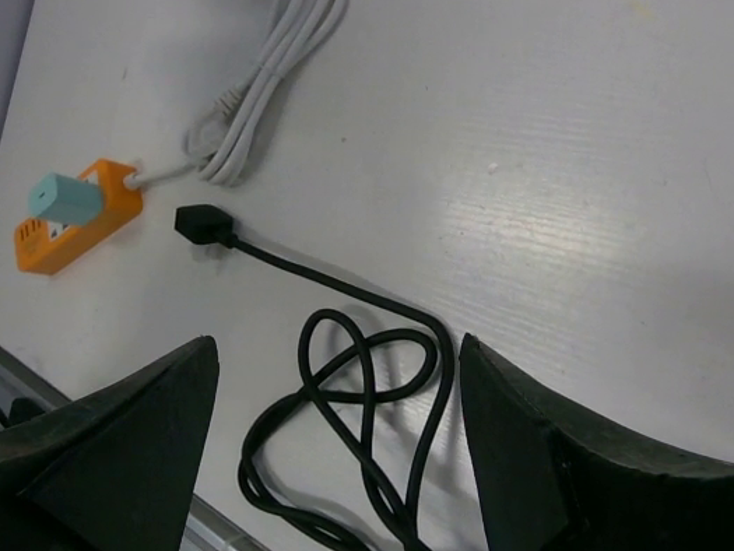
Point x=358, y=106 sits 0.368 m from the camera.
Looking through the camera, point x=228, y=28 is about 0.446 m away.
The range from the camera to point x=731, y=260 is 0.249 m.
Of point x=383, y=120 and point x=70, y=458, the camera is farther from point x=383, y=120.
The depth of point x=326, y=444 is 0.351 m.
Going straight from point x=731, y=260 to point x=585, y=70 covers 0.121 m.
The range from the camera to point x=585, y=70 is 0.293 m.
